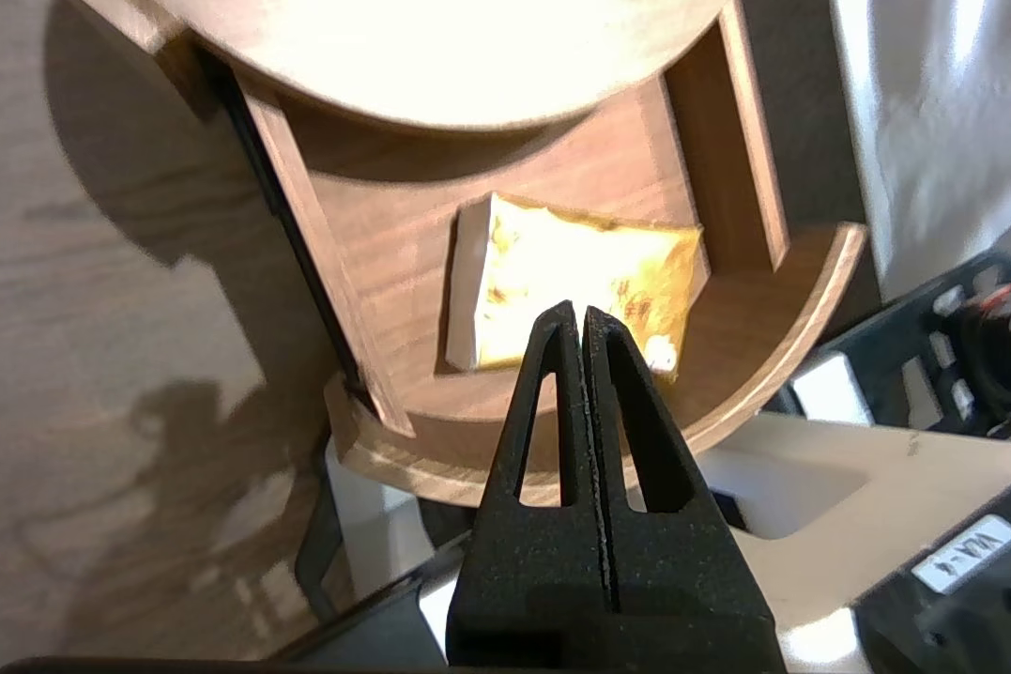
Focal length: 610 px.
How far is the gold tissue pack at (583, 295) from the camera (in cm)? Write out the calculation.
True size ≈ 14.6 cm
Opposite edges: (450, 277), (687, 310)
Size in the image = √((687 − 450)² + (310 − 277)²) = 239 px
Distance = focal length × true size / size in the image = 610 × 14.6 / 239 = 37.3 cm
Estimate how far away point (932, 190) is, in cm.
60.0
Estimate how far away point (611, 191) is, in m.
0.418
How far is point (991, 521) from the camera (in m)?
0.213
